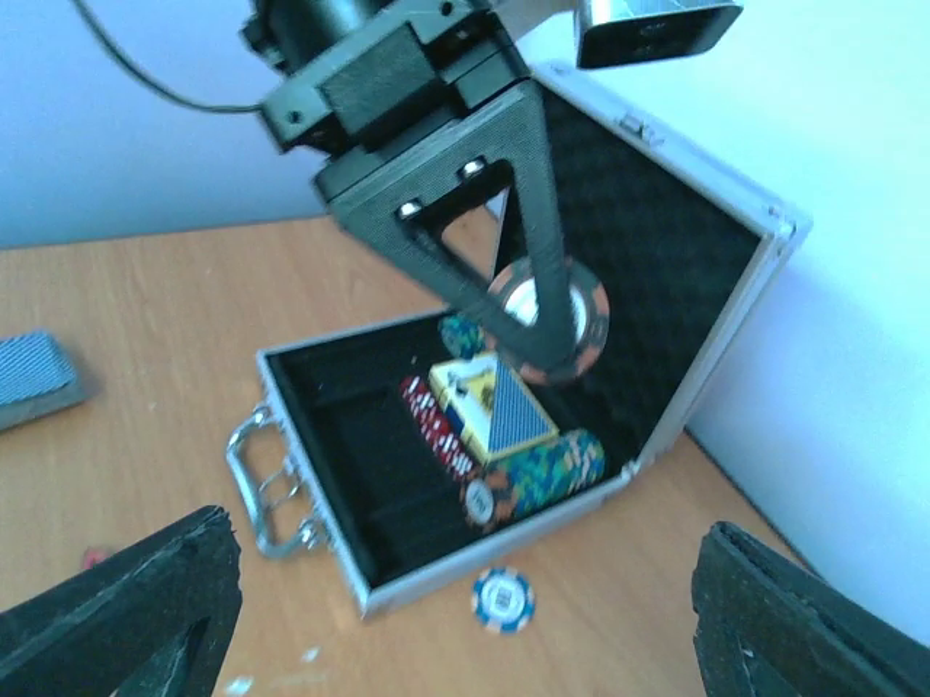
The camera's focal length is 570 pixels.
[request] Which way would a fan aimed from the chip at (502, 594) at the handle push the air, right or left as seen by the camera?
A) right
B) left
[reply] B
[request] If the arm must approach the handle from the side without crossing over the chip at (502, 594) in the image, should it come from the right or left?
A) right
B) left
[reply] B
